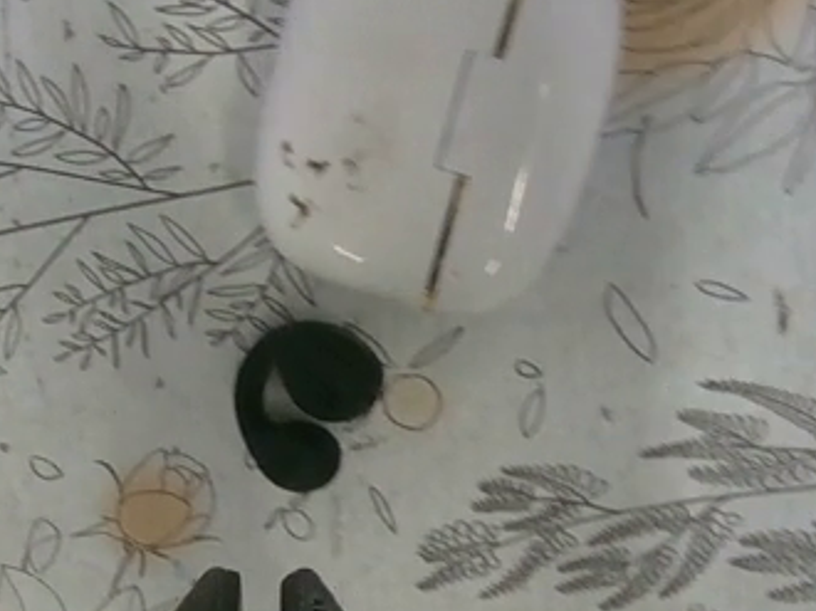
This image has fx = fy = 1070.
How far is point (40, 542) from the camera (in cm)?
19.2
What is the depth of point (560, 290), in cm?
16.2
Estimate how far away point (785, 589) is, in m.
0.166
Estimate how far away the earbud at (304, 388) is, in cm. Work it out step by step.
Physical size: about 2.6 cm
Endpoints: (260, 470), (339, 327)
Size in the image = sqrt((339 - 260)^2 + (470 - 327)^2) = 163 px
Distance = focal length * physical size / size in the image = 1070 * 2.6 / 163 = 17.1 cm
